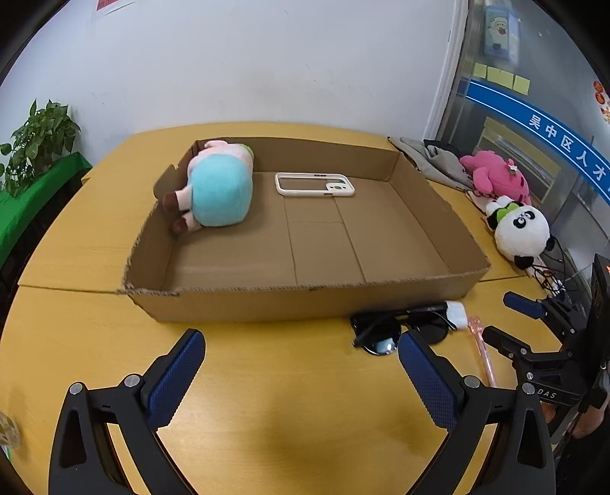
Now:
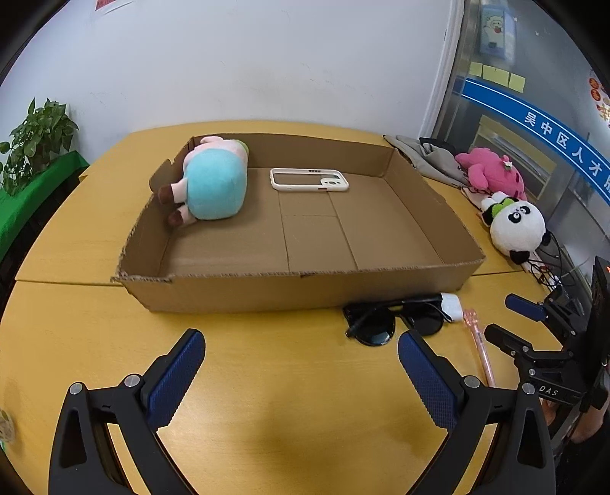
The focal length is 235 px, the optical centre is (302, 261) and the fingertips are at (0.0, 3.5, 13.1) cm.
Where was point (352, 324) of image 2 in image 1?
[359, 333]
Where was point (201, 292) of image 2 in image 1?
[208, 305]
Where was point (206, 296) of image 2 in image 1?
[214, 308]
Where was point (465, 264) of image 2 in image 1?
[471, 274]
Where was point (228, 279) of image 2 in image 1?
[237, 293]
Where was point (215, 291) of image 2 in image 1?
[223, 304]
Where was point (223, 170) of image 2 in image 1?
[229, 176]
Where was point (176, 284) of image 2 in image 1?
[183, 298]
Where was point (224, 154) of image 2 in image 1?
[230, 160]
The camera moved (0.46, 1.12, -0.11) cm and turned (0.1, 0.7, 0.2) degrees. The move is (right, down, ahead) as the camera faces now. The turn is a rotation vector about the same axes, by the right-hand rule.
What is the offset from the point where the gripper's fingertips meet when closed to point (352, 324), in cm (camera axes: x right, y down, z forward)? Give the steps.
Match in image 1: (359, 333)
Lens distortion: small
Corrected for the turn = (359, 333) rotated by (-0.1, -0.7, -0.2) degrees = (356, 333)
Disparity in y = 333 - 324 = 9 px, too small to triangulate
Depth ≈ 25.0 cm
Right of the camera ≈ 5.6 cm
Down from the camera ≈ 6.9 cm
Offset = (right, down, depth) - fingertips = (5.6, 6.9, 25.0) - (0.0, 3.5, 13.1) = (5.6, 3.4, 11.9) cm
Would closing now pinch that exact spot? no
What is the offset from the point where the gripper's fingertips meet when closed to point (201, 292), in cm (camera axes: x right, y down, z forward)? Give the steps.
Match in image 1: (208, 305)
Lens distortion: small
Corrected for the turn = (208, 305) rotated by (-0.1, -0.7, -0.2) degrees = (205, 306)
Disparity in y = 306 - 292 = 14 px
Pixels from centre = 306 - 261 = 45 px
Depth = (focal length × move down - pixels from centre × move ahead) / disparity = (235 × 1.12 - 45 × (-0.11)) / 14 = (263.2 - (-4.95)) / 14 = 268.15 / 14 = 19.2 cm
Right of the camera ≈ -8.9 cm
Down from the camera ≈ 2.7 cm
Offset = (right, down, depth) - fingertips = (-8.9, 2.7, 19.2) - (0.0, 3.5, 13.1) = (-8.9, -0.8, 6.1) cm
Would closing now pinch that exact spot? no
